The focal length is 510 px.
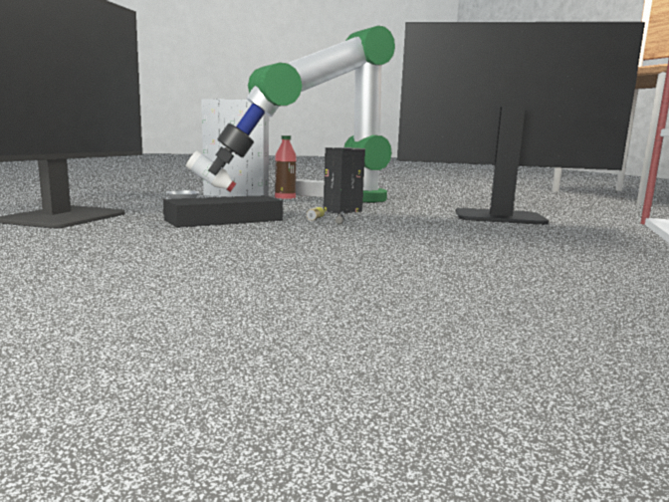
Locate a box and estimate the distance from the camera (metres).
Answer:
[343, 179], 1.290 metres

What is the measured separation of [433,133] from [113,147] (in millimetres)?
802

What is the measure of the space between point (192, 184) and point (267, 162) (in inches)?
17.76

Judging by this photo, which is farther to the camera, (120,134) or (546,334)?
(120,134)

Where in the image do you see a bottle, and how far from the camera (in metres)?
(203,167), 1.317 metres

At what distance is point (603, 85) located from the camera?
1.236 m

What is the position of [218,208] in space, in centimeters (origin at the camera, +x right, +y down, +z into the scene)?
(-24.7, -9.0, 108.4)

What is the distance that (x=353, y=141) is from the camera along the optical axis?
1557 millimetres

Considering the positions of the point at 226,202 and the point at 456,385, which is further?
the point at 226,202

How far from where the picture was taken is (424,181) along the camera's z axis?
7.753 feet

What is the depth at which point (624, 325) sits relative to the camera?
1.894 ft

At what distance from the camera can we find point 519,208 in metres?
1.540

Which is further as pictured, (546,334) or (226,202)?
(226,202)

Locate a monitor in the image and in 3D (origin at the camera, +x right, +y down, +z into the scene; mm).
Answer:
(518, 100), at (458, -376, 1276)

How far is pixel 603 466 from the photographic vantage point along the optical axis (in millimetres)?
323

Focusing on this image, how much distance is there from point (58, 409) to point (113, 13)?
44.08 inches

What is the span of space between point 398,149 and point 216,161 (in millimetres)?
476

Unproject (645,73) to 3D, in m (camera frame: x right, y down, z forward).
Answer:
(1.047, -0.598, 1.725)

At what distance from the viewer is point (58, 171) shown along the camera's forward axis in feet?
3.575

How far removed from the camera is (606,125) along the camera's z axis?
1254 mm
